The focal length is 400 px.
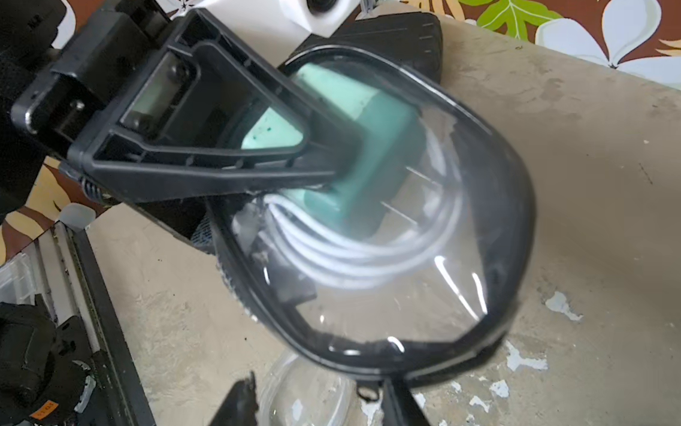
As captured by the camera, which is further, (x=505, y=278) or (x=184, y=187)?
(x=184, y=187)

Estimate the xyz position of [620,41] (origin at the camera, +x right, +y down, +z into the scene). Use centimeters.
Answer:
(37.6, -21.8, 55.2)

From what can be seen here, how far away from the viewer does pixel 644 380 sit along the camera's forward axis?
37.0 centimetres

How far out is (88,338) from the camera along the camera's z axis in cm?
52.0

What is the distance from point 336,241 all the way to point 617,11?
23.88 inches

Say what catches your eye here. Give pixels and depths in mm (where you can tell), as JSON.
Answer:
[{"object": "mint green plug", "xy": [370, 138], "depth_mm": 115}, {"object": "black-rimmed clear pouch", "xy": [370, 250]}]

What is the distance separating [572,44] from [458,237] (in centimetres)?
63.5

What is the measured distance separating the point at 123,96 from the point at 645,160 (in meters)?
0.548

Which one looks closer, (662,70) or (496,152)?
(496,152)

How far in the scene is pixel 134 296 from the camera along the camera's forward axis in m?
0.541

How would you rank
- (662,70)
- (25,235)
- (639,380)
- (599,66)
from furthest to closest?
(25,235), (599,66), (662,70), (639,380)

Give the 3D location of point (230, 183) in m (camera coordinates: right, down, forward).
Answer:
(-0.033, -0.009, 0.116)

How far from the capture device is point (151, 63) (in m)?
0.127

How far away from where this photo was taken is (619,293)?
16.15 inches

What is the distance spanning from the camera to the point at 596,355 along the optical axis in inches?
15.26

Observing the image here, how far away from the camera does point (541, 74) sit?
592mm

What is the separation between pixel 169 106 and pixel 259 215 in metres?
0.047

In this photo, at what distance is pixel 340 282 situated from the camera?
0.113 meters
